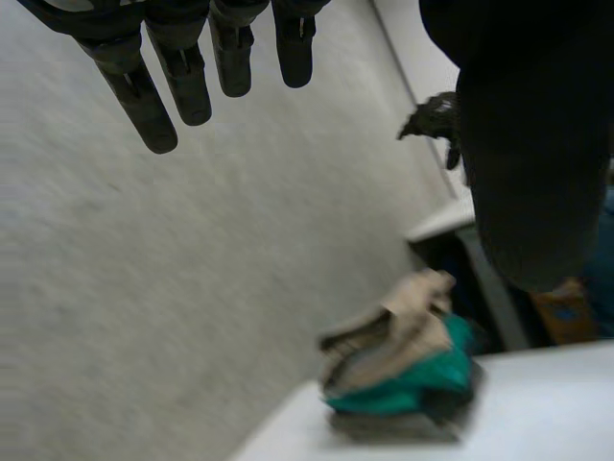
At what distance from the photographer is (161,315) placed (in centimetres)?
73.4

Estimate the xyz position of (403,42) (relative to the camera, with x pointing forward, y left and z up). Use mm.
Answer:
(2524, -644, 1288)

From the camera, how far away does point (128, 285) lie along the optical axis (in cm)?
70.0

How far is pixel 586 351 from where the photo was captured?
0.599 metres

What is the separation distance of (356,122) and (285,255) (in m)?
0.941

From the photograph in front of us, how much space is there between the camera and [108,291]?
671 mm

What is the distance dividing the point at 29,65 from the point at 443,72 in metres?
2.372

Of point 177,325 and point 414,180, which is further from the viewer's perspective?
point 414,180

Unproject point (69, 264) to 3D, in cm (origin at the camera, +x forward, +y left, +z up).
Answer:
(63.5, 40.5, -5.2)

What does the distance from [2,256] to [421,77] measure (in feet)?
8.386

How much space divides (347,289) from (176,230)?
25.27 inches

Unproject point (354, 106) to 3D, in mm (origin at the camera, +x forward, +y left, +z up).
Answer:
(1807, -224, 613)

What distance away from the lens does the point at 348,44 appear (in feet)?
6.565

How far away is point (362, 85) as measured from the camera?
1967 millimetres

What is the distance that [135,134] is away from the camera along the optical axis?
0.821 meters

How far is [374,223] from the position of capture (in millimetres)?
1580

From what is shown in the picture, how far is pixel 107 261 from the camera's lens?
2.252ft

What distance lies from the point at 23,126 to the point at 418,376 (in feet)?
2.520

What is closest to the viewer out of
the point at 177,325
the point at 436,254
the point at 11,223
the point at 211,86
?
the point at 11,223

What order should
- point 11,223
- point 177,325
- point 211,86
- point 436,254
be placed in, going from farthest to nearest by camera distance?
point 436,254
point 211,86
point 177,325
point 11,223

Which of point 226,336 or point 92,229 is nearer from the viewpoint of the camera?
point 92,229

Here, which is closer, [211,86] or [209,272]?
[209,272]

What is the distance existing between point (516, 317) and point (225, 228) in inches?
52.75
